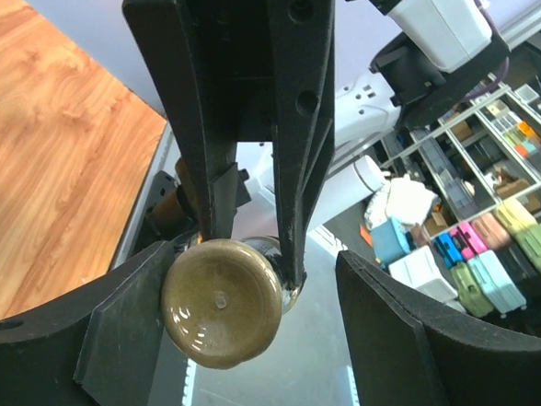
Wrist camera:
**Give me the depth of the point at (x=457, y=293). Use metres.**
3.652m

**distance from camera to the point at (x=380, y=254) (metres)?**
3.792m

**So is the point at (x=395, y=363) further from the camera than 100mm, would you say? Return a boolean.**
false

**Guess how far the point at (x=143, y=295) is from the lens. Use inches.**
4.3in

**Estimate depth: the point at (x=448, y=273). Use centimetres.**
379.7cm

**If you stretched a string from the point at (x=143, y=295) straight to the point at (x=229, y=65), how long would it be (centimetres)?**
10.4cm

